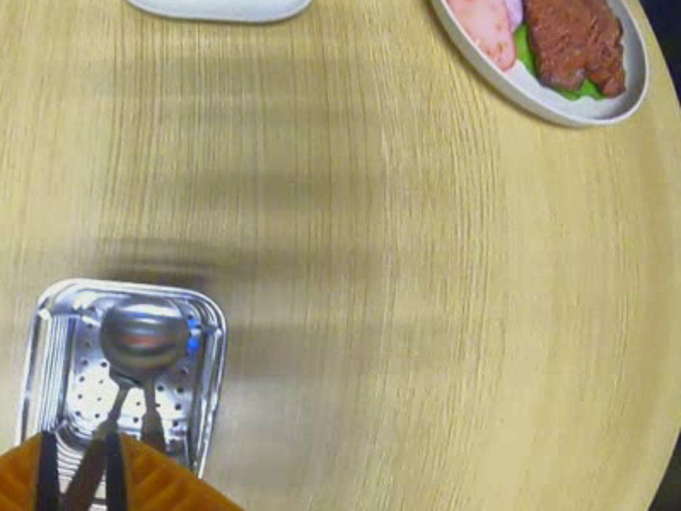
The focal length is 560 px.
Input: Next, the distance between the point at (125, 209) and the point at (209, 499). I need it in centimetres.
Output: 22.4 cm
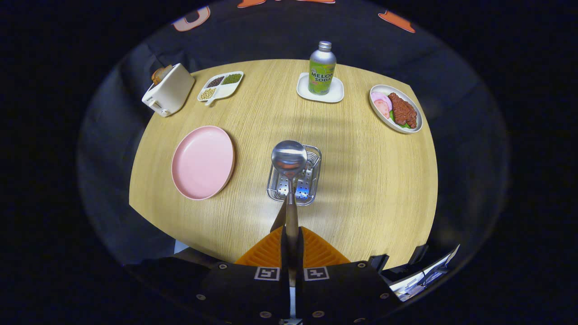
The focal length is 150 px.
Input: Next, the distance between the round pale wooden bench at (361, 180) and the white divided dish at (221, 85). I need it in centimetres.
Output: 53.8 cm
